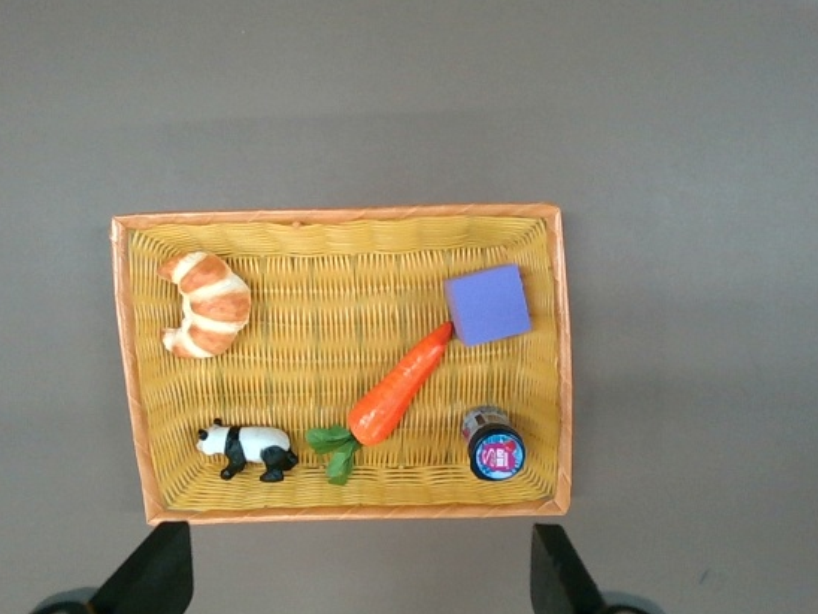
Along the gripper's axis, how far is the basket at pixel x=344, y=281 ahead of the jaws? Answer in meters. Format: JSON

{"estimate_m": 0.414}

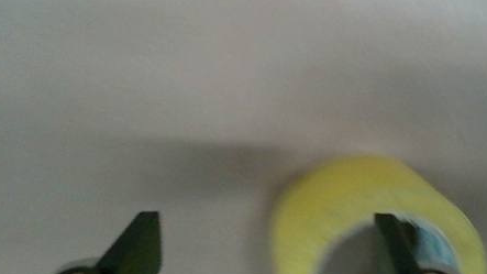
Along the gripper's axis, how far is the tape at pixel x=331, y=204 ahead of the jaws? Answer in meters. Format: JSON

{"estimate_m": 0.039}

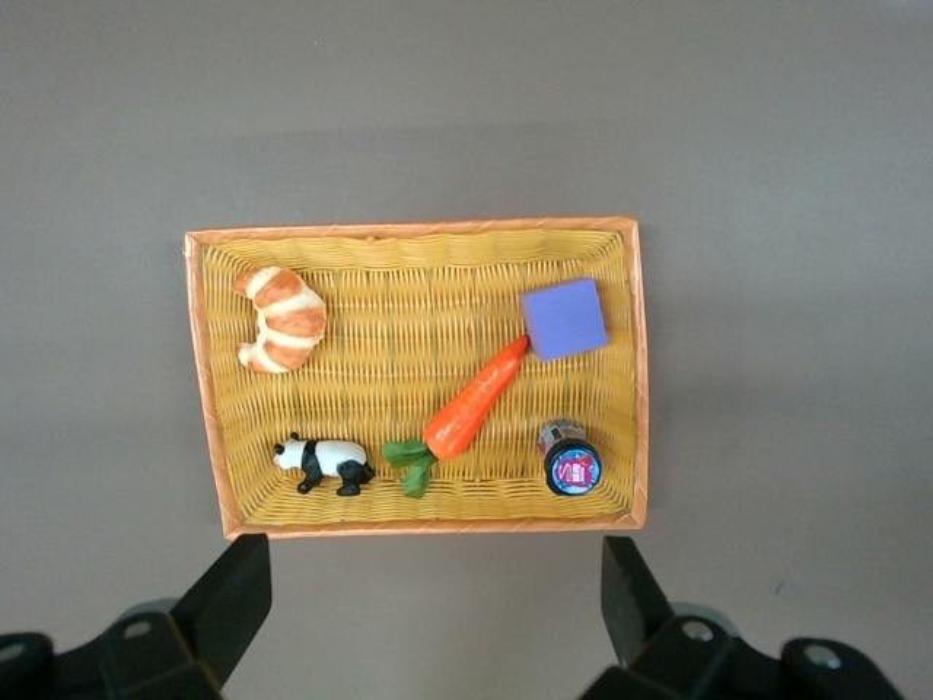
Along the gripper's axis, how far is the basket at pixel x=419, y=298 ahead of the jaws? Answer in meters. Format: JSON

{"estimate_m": 0.398}

